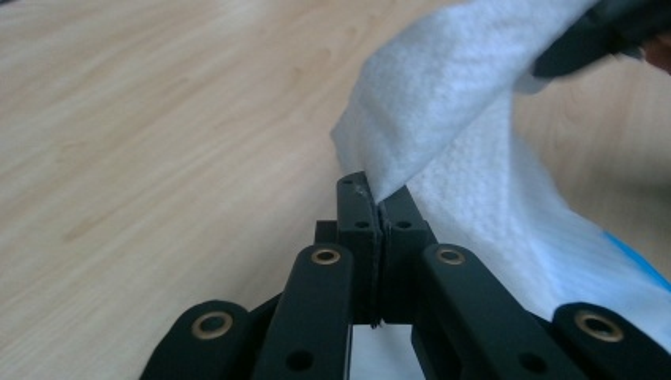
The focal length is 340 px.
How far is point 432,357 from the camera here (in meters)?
0.07

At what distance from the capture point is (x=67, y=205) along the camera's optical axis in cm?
21.1

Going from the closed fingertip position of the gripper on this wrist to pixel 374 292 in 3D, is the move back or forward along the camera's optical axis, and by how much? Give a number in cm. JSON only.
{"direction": "back", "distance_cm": 3.1}

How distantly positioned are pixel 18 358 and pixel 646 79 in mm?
564

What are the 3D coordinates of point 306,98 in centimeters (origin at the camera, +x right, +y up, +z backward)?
(-2.5, 7.7, -28.8)

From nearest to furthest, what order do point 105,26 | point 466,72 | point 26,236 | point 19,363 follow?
point 466,72 < point 19,363 < point 26,236 < point 105,26

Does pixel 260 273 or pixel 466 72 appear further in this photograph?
pixel 260 273

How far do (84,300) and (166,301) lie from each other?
1.68 inches

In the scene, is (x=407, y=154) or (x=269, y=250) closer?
(x=407, y=154)

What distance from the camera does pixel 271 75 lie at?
0.30m

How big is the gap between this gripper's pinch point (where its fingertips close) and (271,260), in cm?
11.0

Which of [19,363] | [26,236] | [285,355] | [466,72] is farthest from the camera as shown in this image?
[26,236]

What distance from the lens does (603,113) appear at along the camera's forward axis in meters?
0.33

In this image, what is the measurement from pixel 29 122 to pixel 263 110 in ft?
0.54

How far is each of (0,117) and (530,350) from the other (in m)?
0.34

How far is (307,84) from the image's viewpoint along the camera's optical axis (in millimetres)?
298

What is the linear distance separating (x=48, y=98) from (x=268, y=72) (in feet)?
0.55

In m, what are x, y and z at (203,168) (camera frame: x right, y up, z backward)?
(-0.092, 0.015, -0.238)

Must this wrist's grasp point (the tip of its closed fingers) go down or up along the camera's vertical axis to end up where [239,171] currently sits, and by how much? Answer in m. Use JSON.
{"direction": "up", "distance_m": 0.020}

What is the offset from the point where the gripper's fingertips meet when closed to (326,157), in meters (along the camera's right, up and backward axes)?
(-0.016, 0.032, -0.142)

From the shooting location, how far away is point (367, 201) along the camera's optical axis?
0.09 metres

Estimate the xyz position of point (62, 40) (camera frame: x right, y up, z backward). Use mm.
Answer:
(-236, 130, -295)

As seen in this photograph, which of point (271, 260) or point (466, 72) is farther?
point (271, 260)

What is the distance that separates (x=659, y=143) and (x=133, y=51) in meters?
0.48

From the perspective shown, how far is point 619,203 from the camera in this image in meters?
0.27

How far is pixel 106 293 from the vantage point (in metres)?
0.19

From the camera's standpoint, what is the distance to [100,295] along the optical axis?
185mm
